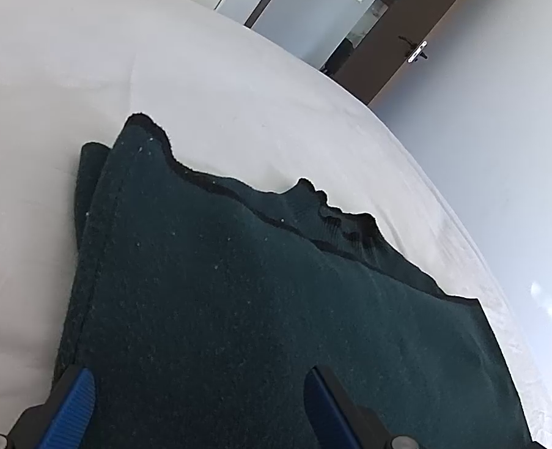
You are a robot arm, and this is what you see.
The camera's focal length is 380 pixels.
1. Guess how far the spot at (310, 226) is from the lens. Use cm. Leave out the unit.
32.5
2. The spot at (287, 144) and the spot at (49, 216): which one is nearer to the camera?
spot at (49, 216)
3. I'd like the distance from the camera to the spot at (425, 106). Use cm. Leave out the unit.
200.4
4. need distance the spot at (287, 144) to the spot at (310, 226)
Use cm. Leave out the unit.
18.7
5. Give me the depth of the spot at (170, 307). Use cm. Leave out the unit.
15.5
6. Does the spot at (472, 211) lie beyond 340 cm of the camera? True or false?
false
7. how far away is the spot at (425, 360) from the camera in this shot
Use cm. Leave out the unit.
26.8
